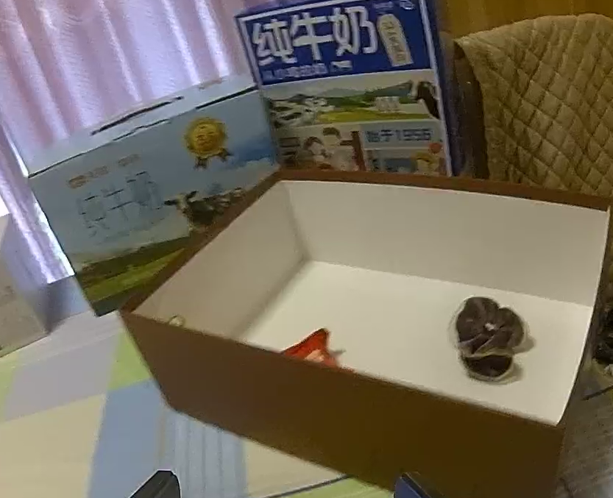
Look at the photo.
line length pixel (x=405, y=396) to pixel (x=378, y=274) (cm)	30.5
line length pixel (x=243, y=76) to pixel (x=188, y=43) (cm)	89.0
line length pixel (x=299, y=488) to pixel (x=190, y=61) (cm)	130.9
pixel (x=190, y=61) depth (cm)	144.3
